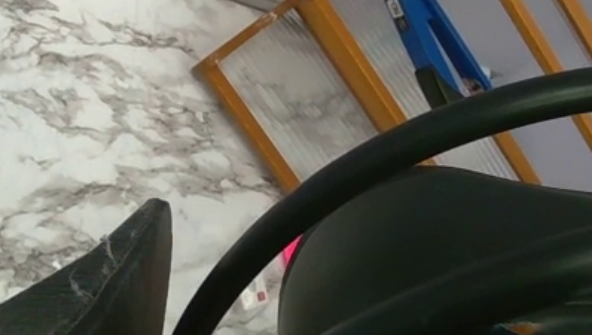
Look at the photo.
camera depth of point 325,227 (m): 0.108
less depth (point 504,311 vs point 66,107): point 504,311
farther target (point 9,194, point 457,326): point 9,194
